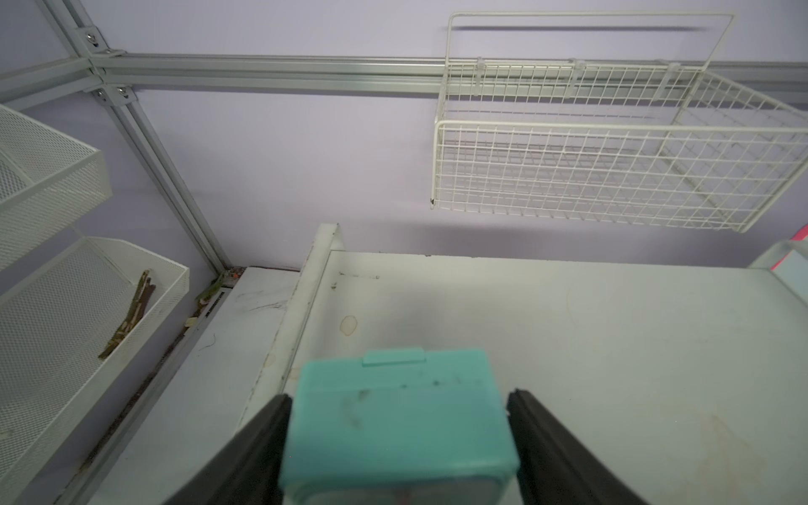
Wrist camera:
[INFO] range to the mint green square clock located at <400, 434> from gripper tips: 2.4 centimetres
